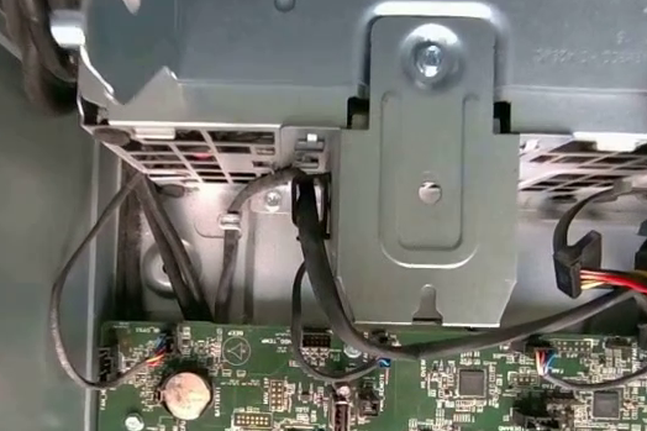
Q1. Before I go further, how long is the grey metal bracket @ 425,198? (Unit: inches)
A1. Around 3.2 in long.

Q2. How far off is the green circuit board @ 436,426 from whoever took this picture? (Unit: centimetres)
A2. The camera is 21.5 cm from the green circuit board @ 436,426.

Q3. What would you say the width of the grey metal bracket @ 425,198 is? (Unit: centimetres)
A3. Somewhere near 4.9 cm.

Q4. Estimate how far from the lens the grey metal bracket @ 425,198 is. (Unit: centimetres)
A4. 13.3 cm.

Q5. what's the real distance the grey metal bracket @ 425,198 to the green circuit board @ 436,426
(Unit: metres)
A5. 0.124 m

